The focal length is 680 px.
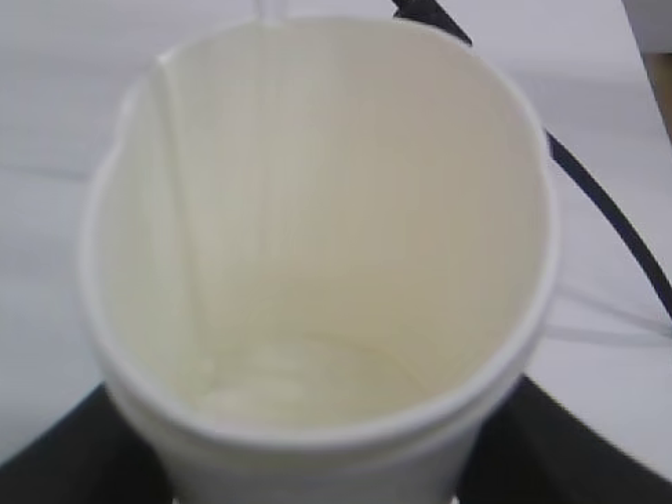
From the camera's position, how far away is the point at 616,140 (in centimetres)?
34.3

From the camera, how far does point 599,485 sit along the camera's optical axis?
7.7cm

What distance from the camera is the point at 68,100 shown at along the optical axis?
1.092ft

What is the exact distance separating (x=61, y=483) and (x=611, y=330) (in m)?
0.226

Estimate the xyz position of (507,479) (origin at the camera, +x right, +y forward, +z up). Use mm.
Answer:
(23, 94, -30)

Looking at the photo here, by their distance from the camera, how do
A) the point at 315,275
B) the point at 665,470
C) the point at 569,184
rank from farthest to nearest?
1. the point at 569,184
2. the point at 665,470
3. the point at 315,275

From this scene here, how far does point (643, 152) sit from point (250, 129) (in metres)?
0.275

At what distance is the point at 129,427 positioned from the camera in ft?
0.295

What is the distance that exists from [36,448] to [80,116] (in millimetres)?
272

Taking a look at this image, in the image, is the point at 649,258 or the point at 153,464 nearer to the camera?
the point at 153,464

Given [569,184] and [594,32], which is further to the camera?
[594,32]

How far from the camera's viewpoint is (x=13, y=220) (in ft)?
0.896

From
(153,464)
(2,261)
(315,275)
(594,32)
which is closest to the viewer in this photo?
(153,464)

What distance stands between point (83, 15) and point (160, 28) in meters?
0.049

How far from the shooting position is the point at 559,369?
0.245 metres

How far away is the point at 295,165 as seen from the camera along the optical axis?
0.127 metres

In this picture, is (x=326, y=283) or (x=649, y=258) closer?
(x=326, y=283)

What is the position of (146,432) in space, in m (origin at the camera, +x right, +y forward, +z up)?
(-0.026, 0.095, -0.025)

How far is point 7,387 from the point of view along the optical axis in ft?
0.728

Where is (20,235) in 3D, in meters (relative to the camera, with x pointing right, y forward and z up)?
(-0.127, 0.268, 0.007)

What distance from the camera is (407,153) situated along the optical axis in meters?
0.122

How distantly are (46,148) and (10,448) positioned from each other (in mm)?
149
